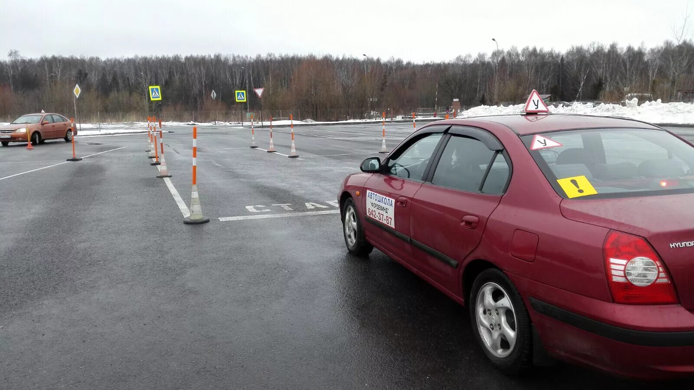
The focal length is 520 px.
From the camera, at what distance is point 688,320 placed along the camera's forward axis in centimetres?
244

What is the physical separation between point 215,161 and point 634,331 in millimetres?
15727

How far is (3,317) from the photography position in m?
4.23

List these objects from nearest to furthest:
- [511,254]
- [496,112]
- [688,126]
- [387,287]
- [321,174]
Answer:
[511,254], [387,287], [321,174], [688,126], [496,112]

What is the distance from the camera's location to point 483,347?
11.2 ft

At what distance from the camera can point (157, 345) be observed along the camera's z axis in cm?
373

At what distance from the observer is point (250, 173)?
13977 mm

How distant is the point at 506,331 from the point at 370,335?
3.49 feet

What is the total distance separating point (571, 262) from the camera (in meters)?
2.65

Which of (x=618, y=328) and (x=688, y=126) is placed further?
(x=688, y=126)

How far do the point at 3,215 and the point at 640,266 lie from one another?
9.09 m

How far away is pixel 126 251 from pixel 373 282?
3.13 metres

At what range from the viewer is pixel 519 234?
298 centimetres

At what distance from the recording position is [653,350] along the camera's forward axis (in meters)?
2.43

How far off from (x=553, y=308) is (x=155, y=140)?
15.3 m

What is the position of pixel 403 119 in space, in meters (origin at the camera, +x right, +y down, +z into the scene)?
(6.91, -9.24, 64.00)

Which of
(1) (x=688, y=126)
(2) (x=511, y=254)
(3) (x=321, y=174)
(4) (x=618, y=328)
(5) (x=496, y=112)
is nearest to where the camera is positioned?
(4) (x=618, y=328)

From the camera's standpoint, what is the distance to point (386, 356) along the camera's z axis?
11.5ft

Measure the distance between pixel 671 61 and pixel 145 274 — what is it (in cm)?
5851

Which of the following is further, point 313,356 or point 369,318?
point 369,318

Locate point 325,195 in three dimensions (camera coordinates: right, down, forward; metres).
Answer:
(-0.41, 0.01, 10.13)

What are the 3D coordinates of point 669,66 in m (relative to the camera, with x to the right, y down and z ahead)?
(33.85, -13.50, 55.03)
